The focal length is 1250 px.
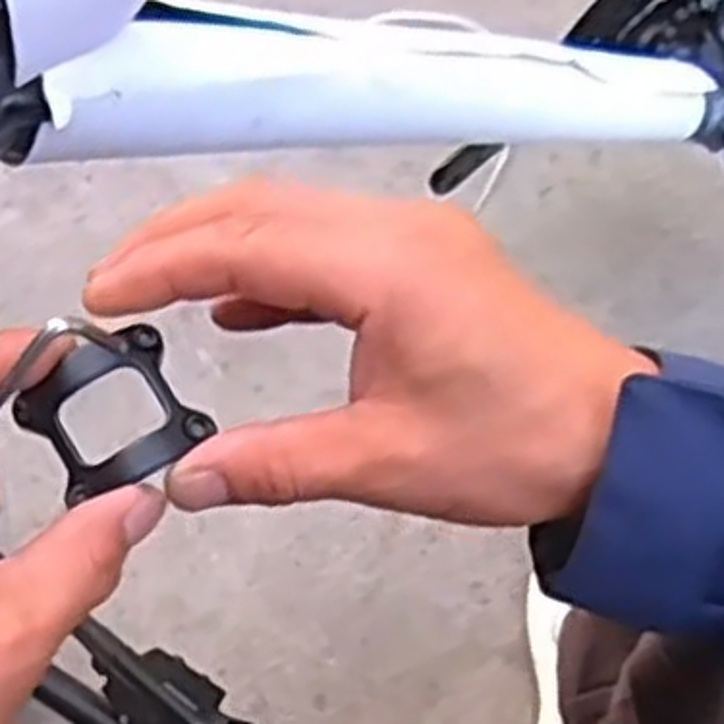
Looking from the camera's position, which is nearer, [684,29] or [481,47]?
[481,47]

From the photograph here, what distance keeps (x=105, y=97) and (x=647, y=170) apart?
722 mm

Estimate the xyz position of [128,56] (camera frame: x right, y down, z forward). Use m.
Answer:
(-0.091, -0.117, 0.497)

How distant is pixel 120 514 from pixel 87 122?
0.199 m

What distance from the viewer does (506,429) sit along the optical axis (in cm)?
34.8

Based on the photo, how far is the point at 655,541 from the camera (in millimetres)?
354

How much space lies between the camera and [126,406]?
0.972 m

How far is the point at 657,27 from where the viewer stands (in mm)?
936

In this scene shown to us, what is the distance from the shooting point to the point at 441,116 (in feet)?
2.277

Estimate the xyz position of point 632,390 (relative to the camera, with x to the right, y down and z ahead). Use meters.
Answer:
(0.070, 0.009, 0.343)

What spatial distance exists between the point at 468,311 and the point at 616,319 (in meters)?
0.747

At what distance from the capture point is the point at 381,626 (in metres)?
0.967

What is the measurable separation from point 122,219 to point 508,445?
75.3 cm

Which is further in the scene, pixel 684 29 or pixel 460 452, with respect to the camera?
pixel 684 29

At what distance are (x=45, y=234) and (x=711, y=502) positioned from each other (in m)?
0.787

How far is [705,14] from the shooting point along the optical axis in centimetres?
90.3

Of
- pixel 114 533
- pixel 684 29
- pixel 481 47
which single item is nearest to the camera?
pixel 114 533

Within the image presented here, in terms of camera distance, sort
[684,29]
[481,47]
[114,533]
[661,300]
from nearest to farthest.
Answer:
[114,533] → [481,47] → [684,29] → [661,300]

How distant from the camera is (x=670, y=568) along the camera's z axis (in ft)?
1.183

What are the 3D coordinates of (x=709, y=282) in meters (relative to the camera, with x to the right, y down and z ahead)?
(0.275, -0.059, 1.075)

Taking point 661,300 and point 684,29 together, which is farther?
point 661,300

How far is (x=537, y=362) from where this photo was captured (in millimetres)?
350

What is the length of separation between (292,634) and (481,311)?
2.137 ft
